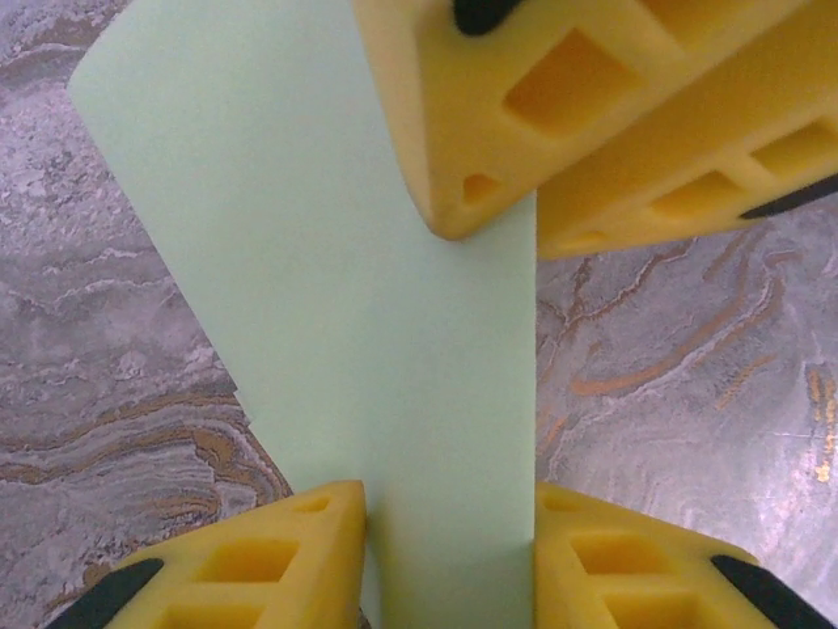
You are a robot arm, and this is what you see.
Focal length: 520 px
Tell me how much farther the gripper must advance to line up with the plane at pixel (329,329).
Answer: 19 mm
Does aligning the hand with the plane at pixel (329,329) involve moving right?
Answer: No
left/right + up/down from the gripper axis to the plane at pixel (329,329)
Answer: 20 mm left / 26 mm up
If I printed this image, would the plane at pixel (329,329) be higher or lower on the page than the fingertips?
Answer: Higher
